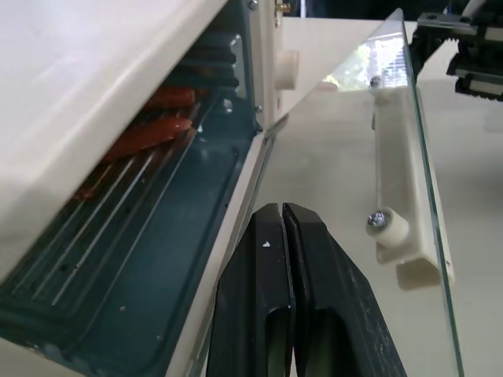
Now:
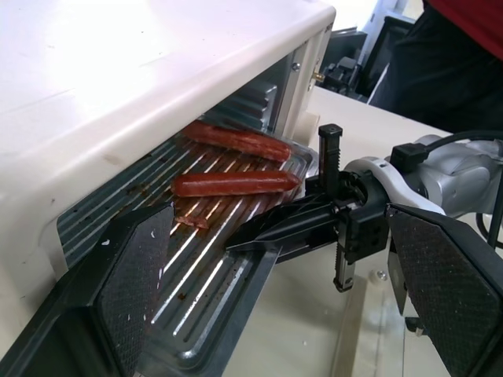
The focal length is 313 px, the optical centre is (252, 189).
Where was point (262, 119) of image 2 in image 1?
[235, 76]
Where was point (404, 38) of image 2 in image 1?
out of view
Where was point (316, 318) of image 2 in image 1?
hidden
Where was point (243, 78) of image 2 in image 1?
[175, 49]
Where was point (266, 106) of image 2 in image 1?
[236, 60]
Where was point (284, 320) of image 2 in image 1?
hidden
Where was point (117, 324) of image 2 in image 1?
on the gripper
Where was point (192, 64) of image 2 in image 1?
[101, 55]
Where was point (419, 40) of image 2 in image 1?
out of view
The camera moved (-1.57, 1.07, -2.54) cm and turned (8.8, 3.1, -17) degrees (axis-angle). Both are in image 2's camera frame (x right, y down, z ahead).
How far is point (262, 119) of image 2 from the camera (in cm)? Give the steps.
Same point in image 1: (235, 76)
Lens distortion: small
Corrected for the turn = (235, 76) rotated by (-8.8, -3.1, 17) degrees = (245, 125)
Shift in x = 245 - 262 = -17 px
Pixels from centre = 245 - 252 = -7 px
Depth = (focal length * move right - pixels from centre * move ahead) / shift = (313 * (-1.57) - (-7) * (-2.54)) / (-17) = (-491.41 - 17.78) / (-17) = -509.19 / (-17) = 30.0 cm
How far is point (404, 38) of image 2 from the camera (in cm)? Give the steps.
Same point in image 1: out of view, so can't triangulate
Depth ~ 82.8 cm
